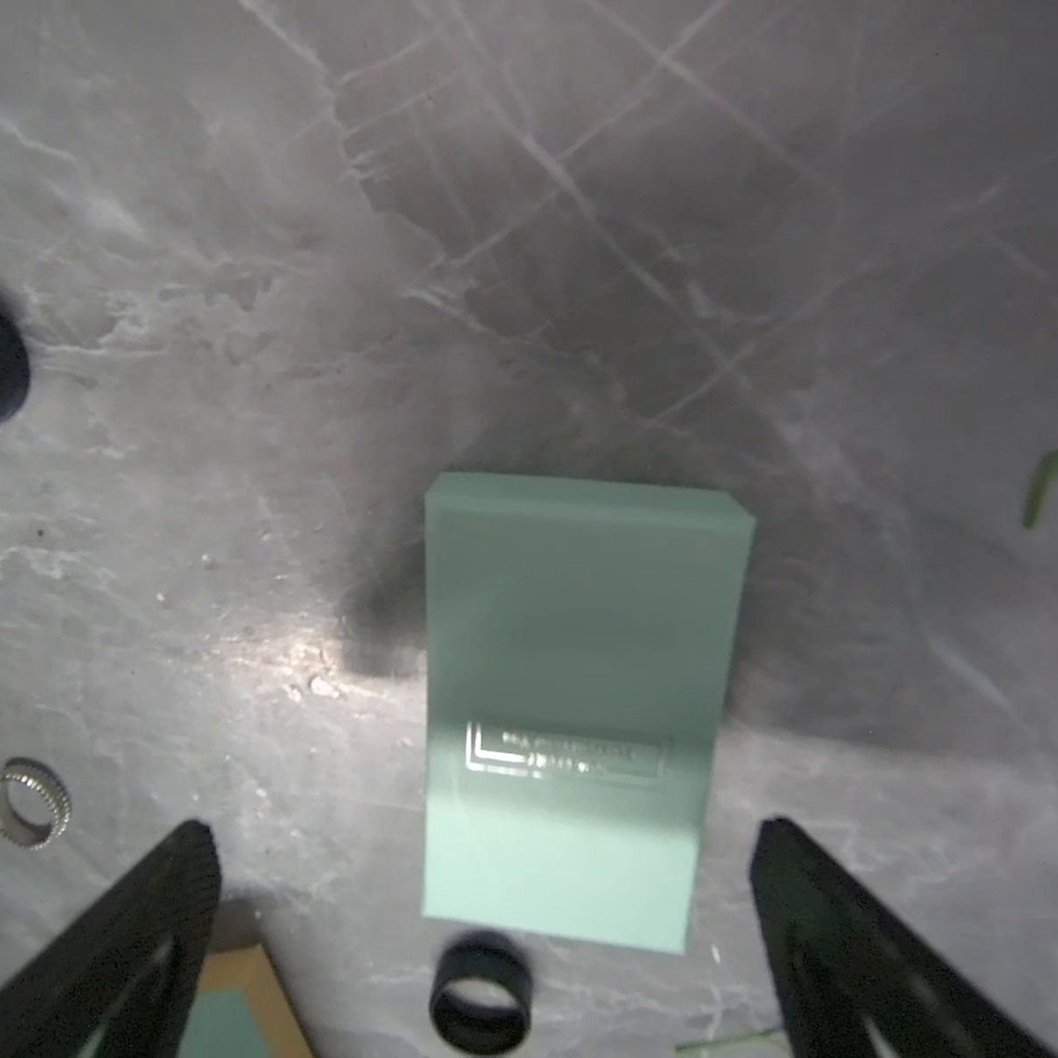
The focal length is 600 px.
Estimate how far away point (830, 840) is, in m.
0.117
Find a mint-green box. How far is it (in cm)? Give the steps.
Position in the image: (579, 578)
Edges: (428, 684), (718, 725)
Apparent size = sqrt((718 - 428)**2 + (725 - 684)**2) = 293 px
True size ~ 4.8 cm
Depth = focal length * true size / apparent size = 600 * 4.8 / 293 = 9.8 cm
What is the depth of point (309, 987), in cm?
14.5
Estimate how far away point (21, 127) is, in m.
0.103
